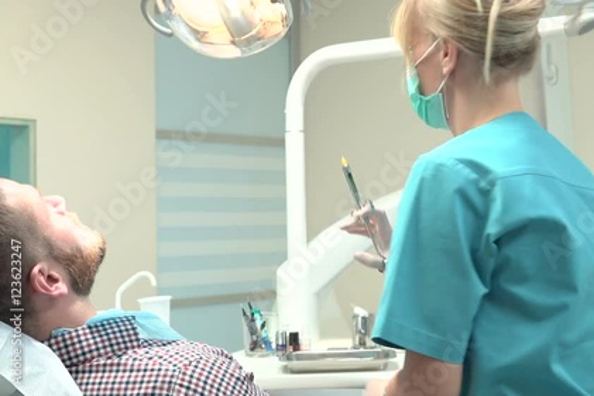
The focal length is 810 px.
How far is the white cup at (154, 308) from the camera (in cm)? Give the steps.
Endpoints: (137, 300), (171, 300)
Actual span ≈ 8.6 cm
Apparent span = 171 - 137 = 34 px
Depth = focal length * actual span / apparent span = 810 * 8.6 / 34 = 204.9 cm
